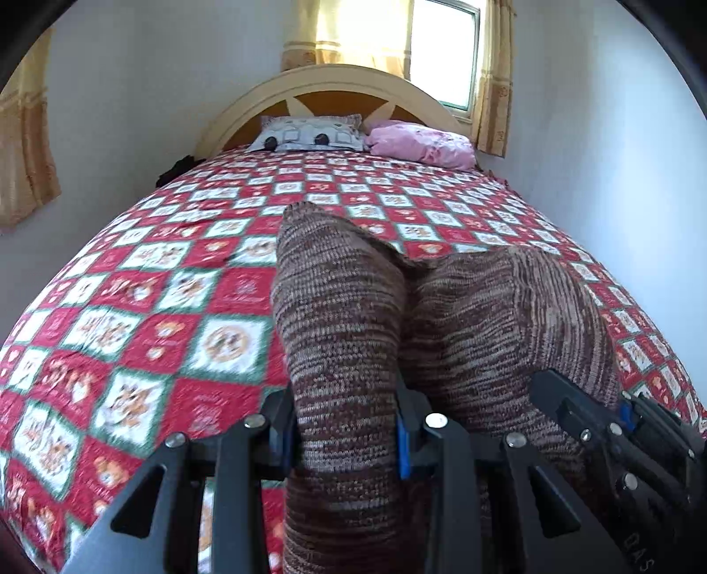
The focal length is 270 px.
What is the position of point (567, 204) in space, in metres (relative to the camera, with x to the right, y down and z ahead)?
(1.576, -0.689, 1.338)

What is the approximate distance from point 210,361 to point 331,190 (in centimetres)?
58.4

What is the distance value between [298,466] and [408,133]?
1456 mm

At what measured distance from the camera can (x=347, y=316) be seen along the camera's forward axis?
97 millimetres

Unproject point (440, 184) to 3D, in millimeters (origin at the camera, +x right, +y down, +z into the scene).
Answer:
(344, -420, 868)

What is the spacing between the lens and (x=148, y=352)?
0.810ft

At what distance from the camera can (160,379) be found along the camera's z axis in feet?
0.732

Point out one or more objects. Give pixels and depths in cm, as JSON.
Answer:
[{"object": "red checked bedspread", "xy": [186, 283], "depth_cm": 34.6}, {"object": "grey pillow", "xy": [305, 137], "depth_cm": 119.1}, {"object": "brown striped knitted garment", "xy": [464, 318], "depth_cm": 12.9}, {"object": "pink pillow", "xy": [420, 141], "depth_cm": 114.2}]

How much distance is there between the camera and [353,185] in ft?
2.433

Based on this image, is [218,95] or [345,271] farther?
[218,95]

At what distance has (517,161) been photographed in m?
1.515

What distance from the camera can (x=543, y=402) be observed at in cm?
8.7

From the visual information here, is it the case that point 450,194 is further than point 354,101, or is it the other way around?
point 354,101

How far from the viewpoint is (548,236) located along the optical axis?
628 mm

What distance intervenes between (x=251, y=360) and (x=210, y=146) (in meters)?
1.750

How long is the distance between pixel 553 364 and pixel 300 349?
10.6cm

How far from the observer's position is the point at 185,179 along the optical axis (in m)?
0.824

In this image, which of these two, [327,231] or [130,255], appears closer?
[327,231]
